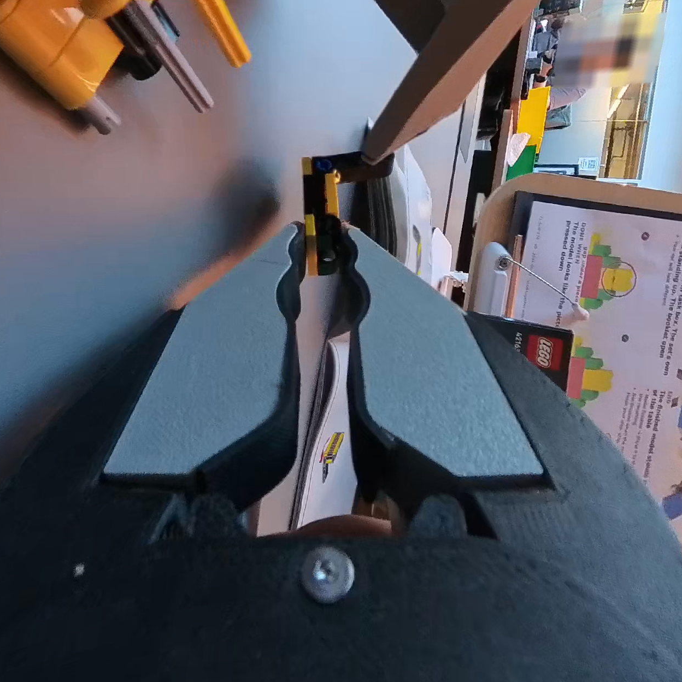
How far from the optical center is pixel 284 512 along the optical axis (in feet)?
0.716

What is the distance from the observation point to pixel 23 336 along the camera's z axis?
80 millimetres

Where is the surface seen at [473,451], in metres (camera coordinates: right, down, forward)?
(0.020, 0.016, 0.072)

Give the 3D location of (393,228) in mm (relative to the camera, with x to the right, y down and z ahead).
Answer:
(26, -57, 211)

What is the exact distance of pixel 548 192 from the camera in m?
0.349

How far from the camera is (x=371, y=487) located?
8.2cm

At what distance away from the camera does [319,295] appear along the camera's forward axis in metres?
0.204

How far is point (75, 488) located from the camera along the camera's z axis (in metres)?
0.065

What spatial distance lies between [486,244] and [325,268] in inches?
10.07

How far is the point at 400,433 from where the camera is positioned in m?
0.074

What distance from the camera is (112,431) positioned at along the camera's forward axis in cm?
7.2

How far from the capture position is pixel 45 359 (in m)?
0.085

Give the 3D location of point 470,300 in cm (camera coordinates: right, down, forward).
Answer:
(10.7, -3.6, 36.7)

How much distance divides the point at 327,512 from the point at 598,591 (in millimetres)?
231

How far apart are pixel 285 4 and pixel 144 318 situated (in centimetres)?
11.1

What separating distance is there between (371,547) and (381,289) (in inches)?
2.31
